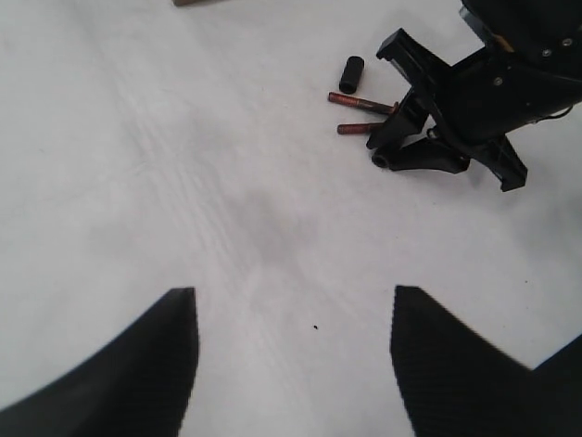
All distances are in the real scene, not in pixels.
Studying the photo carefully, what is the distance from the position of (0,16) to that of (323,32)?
0.297m

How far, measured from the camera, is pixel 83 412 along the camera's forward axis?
0.066 metres

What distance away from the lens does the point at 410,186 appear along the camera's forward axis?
1.369 ft

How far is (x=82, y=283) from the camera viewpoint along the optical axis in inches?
13.80

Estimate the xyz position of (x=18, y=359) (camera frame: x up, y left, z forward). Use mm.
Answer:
(-99, 192, 329)

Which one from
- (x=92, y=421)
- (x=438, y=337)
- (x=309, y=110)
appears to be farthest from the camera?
(x=309, y=110)

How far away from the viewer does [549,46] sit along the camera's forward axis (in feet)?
0.834

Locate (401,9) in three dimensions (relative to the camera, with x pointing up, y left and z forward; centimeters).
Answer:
(22.1, -11.7, 47.9)

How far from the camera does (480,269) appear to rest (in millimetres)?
404

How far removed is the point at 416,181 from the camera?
1.377 feet

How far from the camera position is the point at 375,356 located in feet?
1.204

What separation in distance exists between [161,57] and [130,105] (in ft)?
0.188

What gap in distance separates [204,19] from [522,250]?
0.365 metres

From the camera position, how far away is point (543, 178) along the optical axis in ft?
1.451

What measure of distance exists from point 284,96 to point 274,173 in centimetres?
7.9

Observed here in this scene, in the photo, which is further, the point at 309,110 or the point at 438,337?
the point at 309,110

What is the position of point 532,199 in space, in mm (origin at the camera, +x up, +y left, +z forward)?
(18, -226, 433)

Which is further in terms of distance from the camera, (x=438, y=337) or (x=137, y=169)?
(x=137, y=169)

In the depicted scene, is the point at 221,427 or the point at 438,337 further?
the point at 221,427

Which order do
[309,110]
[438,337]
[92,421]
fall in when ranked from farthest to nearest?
[309,110] > [438,337] > [92,421]

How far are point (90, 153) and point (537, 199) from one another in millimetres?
404

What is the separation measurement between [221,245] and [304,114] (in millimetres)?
146

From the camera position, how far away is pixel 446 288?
39.3 cm
